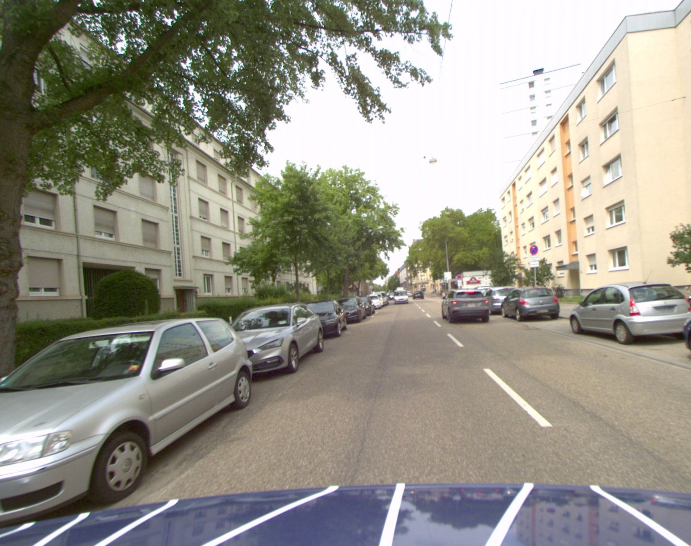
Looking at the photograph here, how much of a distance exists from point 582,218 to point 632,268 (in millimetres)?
7722

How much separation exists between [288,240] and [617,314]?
2055cm

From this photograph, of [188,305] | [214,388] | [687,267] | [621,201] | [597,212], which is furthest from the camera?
[188,305]

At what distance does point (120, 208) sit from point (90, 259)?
3.77 meters

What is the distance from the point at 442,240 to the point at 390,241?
109 ft

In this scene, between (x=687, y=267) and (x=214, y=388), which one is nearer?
(x=214, y=388)

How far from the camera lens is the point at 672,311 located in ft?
24.9

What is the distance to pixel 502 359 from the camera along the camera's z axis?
8.15m

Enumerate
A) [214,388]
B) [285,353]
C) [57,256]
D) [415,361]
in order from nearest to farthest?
[214,388]
[285,353]
[415,361]
[57,256]

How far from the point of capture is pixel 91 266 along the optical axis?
70.3 feet

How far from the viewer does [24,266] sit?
8.28 metres

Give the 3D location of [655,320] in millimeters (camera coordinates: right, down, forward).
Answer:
(7114, 1082, 7644)

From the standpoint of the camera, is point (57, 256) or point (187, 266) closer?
point (57, 256)

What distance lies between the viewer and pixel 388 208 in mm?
50317

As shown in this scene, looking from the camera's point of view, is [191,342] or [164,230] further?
[164,230]

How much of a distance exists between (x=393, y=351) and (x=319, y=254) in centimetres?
1982

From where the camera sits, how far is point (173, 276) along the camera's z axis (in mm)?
27876

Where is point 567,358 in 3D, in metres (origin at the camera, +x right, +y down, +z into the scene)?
(5.03, 1.93, 7.80)

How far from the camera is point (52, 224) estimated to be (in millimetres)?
19580

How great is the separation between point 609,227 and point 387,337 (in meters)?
18.7

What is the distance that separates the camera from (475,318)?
14757 millimetres

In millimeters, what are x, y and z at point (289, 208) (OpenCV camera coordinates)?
(-3143, -3802, 23867)

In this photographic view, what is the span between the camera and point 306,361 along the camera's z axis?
32.9 feet
